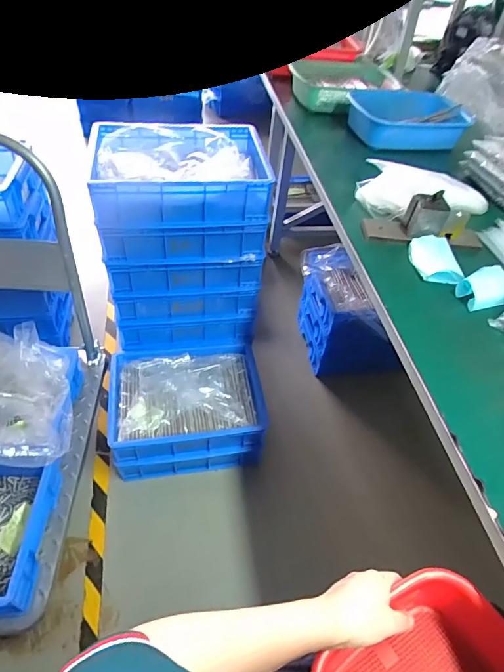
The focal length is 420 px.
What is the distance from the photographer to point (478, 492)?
455mm

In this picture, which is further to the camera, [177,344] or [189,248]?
[177,344]

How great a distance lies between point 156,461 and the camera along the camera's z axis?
3.677 ft

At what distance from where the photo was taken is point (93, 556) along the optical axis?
1.050m

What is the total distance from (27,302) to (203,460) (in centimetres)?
66.3

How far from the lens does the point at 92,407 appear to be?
1.168 m

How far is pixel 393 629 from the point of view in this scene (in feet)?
1.369

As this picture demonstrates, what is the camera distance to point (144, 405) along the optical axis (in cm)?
113.4

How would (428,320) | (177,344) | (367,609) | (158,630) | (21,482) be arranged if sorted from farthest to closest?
(177,344) > (21,482) > (428,320) > (367,609) > (158,630)

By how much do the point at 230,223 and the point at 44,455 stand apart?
2.119ft

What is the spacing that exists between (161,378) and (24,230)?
524mm

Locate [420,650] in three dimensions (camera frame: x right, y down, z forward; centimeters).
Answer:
(18.4, 34.2, 46.2)

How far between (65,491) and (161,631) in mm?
801

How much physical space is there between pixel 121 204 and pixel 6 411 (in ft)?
1.801

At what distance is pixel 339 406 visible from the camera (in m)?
1.392

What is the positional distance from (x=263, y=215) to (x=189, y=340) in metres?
0.441

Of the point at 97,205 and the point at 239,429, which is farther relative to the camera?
the point at 239,429

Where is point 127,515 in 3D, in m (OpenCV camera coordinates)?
(-0.327, 0.472, 1.118)

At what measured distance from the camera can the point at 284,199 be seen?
1.691 meters

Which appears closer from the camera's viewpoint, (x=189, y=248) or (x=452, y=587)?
(x=452, y=587)

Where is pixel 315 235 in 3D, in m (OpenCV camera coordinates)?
(0.273, -0.435, 1.833)

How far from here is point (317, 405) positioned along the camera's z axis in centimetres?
146.7

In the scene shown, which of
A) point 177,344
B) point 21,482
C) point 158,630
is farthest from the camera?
point 177,344
